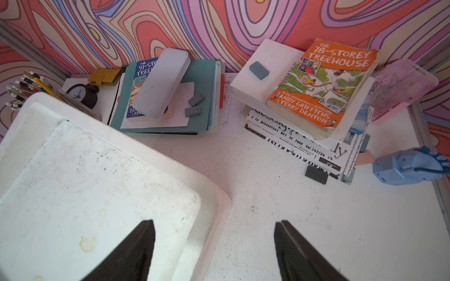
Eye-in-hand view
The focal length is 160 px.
**Question:** Judging by the image, how wide do you think the orange book at pixel (311, 98) is? In inches, please. Just the number.
**Answer:** 5.2

**Question:** Looking at this photo, what's the depth of the orange book at pixel (311, 98)? In inches, please. Just the number.
**Answer:** 12.2

**Question:** What's the overall length of the orange book at pixel (311, 98)? In inches, please. Just the number.
**Answer:** 8.0

